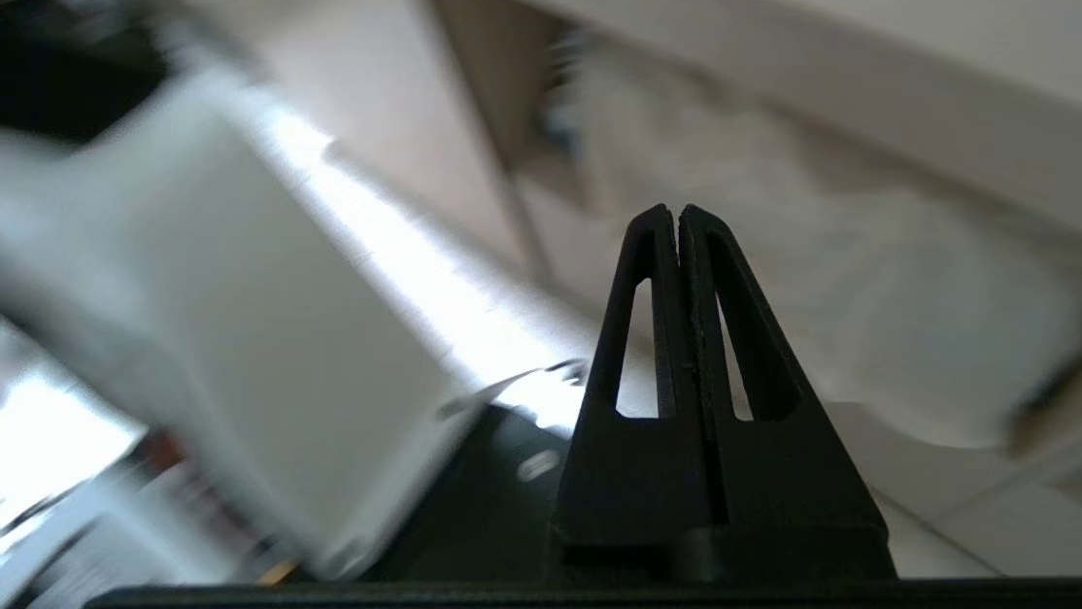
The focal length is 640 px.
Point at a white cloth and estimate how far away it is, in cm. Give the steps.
Pixel: (854, 297)
Edges: (579, 160), (1069, 367)
Apparent size = √((1069 - 579)² + (367 - 160)²) = 532 px
Physical size ≈ 64.8 cm
Distance from the camera = focal length × physical size / apparent size = 640 × 64.8 / 532 = 78.0 cm
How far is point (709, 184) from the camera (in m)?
0.829
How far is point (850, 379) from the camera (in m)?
0.776
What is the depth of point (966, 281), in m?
0.670
